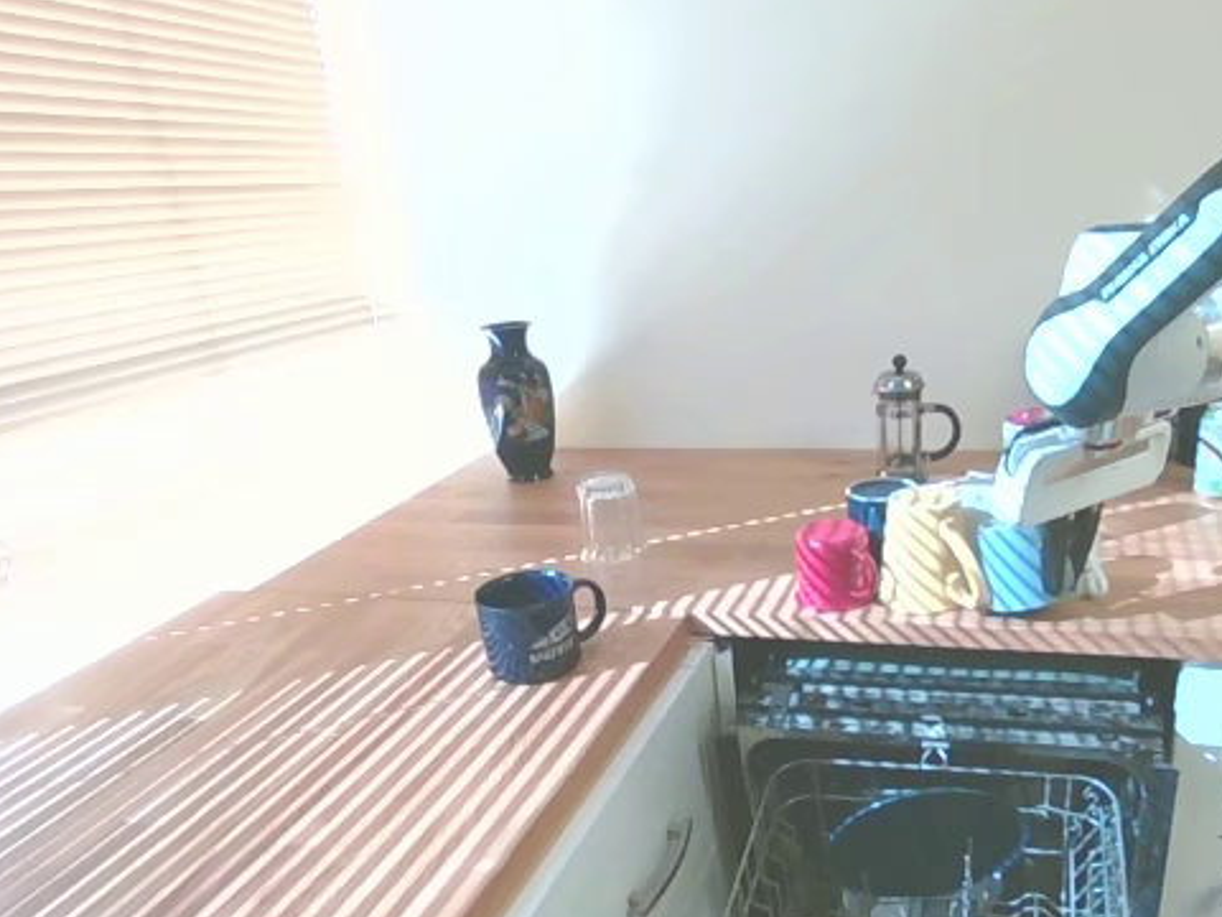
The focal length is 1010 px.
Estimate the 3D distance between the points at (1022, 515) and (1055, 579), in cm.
13.2
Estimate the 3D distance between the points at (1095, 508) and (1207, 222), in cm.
37.3
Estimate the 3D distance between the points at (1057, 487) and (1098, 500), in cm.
6.7
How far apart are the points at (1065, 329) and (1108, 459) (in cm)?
23.2
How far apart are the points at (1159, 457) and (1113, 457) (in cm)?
6.4
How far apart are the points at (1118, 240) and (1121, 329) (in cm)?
15.1
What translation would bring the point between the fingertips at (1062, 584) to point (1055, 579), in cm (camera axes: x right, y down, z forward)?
-1.0, -0.5, -0.7
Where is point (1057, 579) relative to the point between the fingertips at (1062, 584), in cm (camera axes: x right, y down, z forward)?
-0.8, -0.5, -1.1
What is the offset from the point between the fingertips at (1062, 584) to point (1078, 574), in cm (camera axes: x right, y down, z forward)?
1.1, -1.0, -1.3
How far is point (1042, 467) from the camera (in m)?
0.888
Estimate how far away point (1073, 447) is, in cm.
89.9
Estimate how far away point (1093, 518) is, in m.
0.973
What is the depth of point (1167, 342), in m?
0.745
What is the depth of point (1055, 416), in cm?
77.5
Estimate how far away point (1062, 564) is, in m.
0.984
